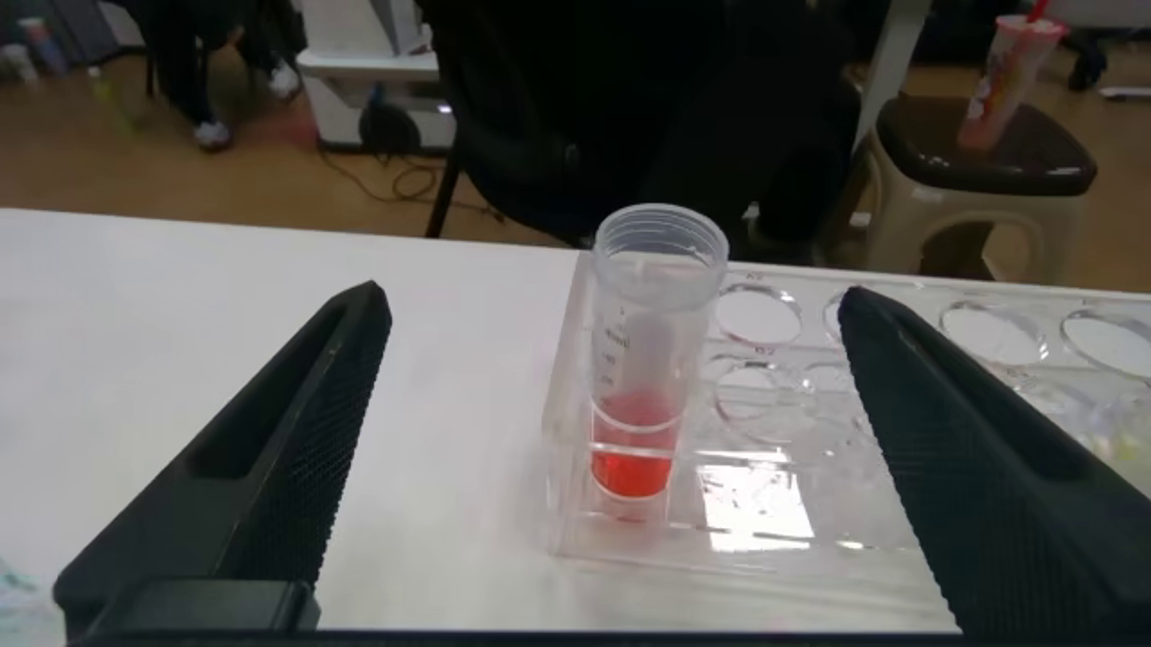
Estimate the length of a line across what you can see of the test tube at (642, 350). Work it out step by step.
True size ~ 2.8 cm
Endpoints: (591, 350), (697, 352)
Size in the image = sqrt((697 - 591)**2 + (352 - 350)**2) = 106 px
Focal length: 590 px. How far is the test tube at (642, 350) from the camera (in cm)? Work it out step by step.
Distance = focal length * true size / size in the image = 590 * 2.8 / 106 = 15.6 cm
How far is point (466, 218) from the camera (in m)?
1.646
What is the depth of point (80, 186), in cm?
180.1
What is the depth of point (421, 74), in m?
1.714
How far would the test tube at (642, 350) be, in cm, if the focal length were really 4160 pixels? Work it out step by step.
Distance = focal length * true size / size in the image = 4160 * 2.8 / 106 = 109.9 cm
